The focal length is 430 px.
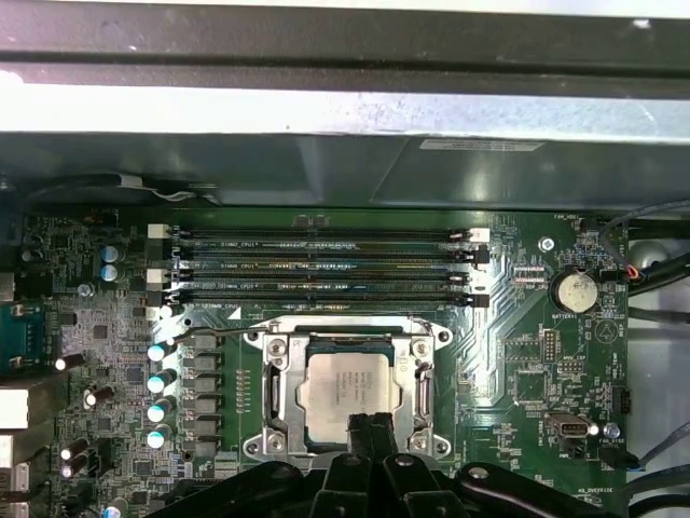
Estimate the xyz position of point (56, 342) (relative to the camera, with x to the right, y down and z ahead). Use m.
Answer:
(-0.142, 0.038, 0.209)

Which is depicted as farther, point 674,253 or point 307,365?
point 674,253

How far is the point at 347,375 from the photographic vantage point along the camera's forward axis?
0.206 metres

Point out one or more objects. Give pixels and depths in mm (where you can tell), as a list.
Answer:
- cpu (350, 390): 206 mm
- pale label (466, 144)

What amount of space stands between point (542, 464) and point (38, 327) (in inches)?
10.31

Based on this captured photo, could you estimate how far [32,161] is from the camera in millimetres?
129

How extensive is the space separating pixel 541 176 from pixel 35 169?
0.556 ft

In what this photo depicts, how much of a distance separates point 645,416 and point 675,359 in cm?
3.5

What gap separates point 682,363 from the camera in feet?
0.769

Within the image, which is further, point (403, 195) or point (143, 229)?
point (143, 229)

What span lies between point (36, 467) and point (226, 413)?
0.296 feet

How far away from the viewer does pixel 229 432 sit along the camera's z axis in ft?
0.694

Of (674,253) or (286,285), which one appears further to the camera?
(674,253)

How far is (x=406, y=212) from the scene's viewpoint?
0.213 metres

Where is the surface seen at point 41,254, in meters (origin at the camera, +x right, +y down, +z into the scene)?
(-0.149, -0.005, 0.209)

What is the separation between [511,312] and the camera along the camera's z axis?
217 millimetres

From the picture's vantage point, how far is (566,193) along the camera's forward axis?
0.568 feet

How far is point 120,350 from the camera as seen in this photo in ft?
0.690
